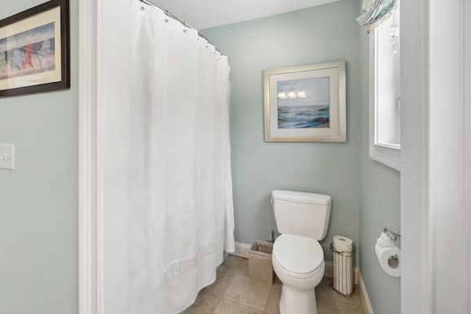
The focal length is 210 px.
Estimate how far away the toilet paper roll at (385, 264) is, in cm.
79.8
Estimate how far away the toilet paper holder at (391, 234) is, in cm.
81.9
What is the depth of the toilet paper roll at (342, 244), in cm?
165.5
